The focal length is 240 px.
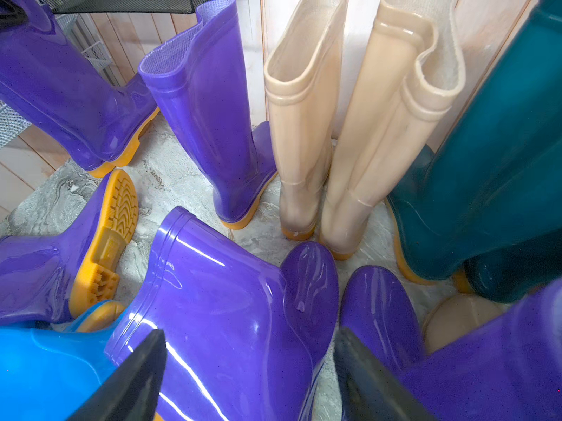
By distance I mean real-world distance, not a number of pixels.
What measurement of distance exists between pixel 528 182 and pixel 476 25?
0.282 m

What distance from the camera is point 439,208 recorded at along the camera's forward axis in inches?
11.98

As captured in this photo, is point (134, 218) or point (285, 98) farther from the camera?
point (134, 218)

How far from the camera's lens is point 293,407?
20.0cm

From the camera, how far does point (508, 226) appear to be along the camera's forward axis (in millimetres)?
227

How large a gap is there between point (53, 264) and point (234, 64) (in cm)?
40.6

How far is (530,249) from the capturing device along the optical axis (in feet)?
0.844

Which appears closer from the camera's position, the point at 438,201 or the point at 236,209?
the point at 438,201

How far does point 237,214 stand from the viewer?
38.9 cm

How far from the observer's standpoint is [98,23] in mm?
536

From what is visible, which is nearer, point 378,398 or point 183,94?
point 378,398

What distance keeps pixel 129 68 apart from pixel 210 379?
755 mm

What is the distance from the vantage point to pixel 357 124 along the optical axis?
10.91 inches

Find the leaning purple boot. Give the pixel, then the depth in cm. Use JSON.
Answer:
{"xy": [220, 291], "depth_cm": 19.7}

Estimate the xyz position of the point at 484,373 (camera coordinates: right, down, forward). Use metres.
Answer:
(0.078, 0.059, 0.104)

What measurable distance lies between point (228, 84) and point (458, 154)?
0.261 meters

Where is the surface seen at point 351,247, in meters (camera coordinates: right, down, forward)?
(0.095, 0.048, 0.347)

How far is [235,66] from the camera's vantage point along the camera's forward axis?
26.5 cm
